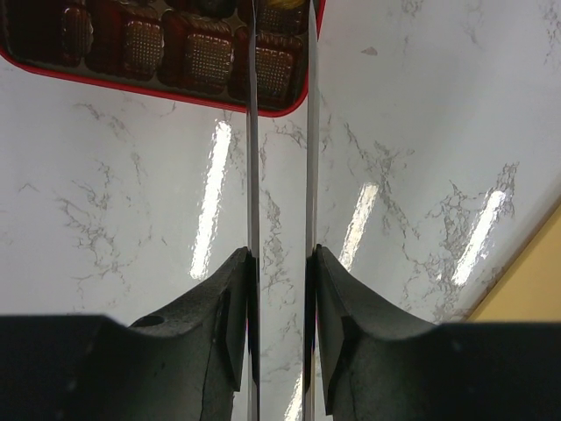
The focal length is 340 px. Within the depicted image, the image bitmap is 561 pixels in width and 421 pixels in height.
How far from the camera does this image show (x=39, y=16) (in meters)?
0.212

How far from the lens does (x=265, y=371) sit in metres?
0.343

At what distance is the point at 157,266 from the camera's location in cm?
30.3

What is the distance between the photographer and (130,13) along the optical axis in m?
0.227

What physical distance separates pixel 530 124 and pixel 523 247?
0.109 meters

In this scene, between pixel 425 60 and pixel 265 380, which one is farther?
pixel 265 380

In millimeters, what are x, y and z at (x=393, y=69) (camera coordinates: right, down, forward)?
(80, -105, 254)

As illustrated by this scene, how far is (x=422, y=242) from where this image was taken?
0.300 meters

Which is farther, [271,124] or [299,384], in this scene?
[299,384]

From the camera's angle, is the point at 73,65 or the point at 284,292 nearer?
the point at 73,65

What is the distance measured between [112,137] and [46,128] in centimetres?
5.0

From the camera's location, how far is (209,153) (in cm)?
27.2

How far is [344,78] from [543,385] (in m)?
0.253

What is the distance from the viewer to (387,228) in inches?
11.62

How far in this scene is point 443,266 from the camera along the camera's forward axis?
1.011 feet

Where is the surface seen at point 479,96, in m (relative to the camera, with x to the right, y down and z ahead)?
(0.148, -0.088, 0.261)

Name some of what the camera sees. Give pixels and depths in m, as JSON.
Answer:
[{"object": "red box", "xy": [131, 81], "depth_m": 0.204}]

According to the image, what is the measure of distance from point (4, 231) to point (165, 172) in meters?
0.151
